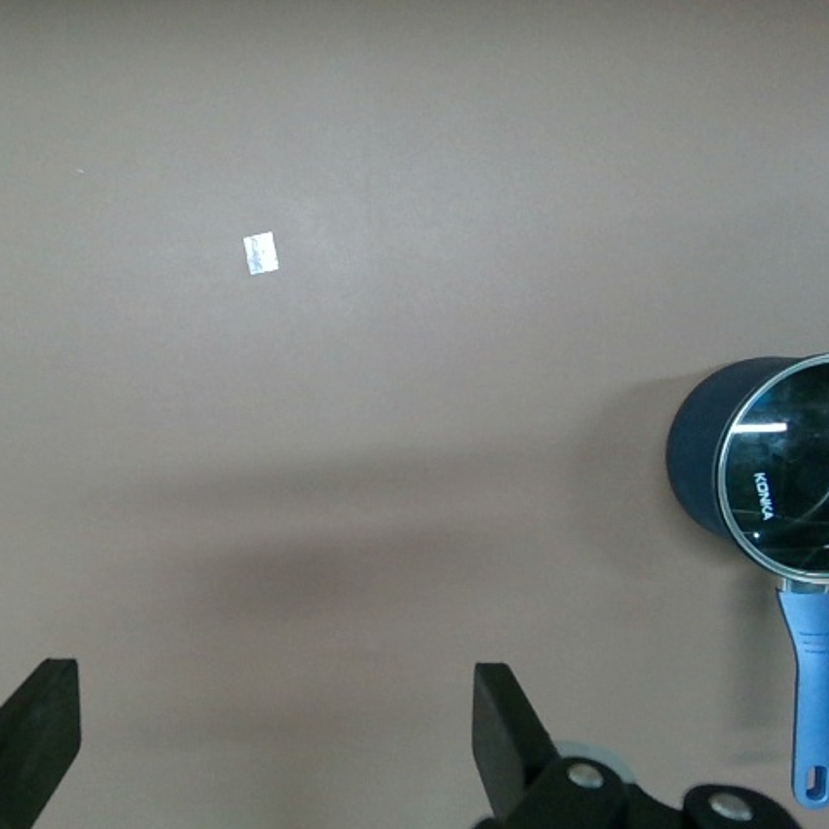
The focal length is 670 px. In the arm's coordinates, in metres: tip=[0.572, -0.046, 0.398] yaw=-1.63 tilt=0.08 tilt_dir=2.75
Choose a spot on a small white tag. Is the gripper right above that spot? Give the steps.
Small white tag: at (263, 256)
Spot straight below the gripper: (321, 419)
Error right in the picture ≈ -0.045 m
Error up in the picture ≈ 0.135 m
Picture right, in the arm's axes = (cos(yaw), sin(yaw)) = (cos(-1.63), sin(-1.63)) = (-0.059, -0.998)
Picture up, in the arm's axes = (-sin(yaw), cos(yaw)) = (0.998, -0.059)
Move = error right × picture right + error up × picture up = -0.045 × (-0.059, -0.998) + 0.135 × (0.998, -0.059) = (0.137, 0.037) m
Goal = tip + move = (0.572, -0.046) + (0.137, 0.037) = (0.709, -0.009) m
Length of the move = √(0.137² + 0.037²) = 0.142 m
Lined up (within 0.02 m)? 0.142 ≥ 0.02, so no
